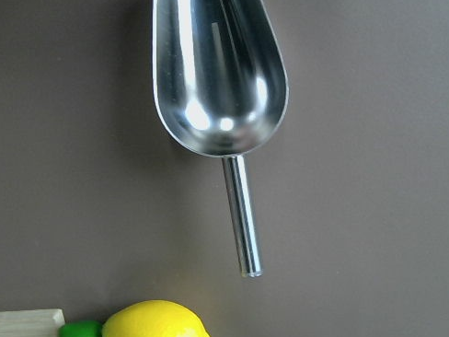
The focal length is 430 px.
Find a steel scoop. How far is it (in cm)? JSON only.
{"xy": [220, 75], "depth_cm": 32.9}
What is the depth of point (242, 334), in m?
0.412
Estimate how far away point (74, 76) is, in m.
0.343
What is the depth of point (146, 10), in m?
0.332
